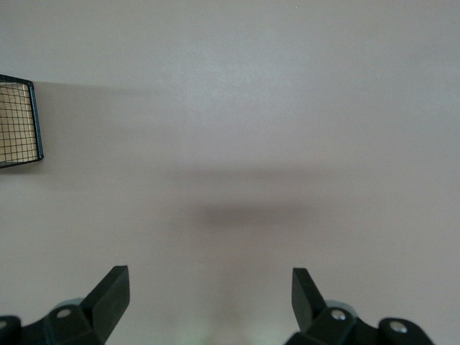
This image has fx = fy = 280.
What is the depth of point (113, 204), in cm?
59.1
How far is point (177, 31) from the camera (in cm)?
52.5
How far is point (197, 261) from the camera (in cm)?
61.0
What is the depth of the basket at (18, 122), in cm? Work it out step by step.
Real size ~ 16.3 cm
Edge pixels: (21, 79), (21, 164)
Apparent size = 164 - 79 = 85 px
Distance = focal length * real size / apparent size = 280 * 16.3 / 85 = 53.7 cm
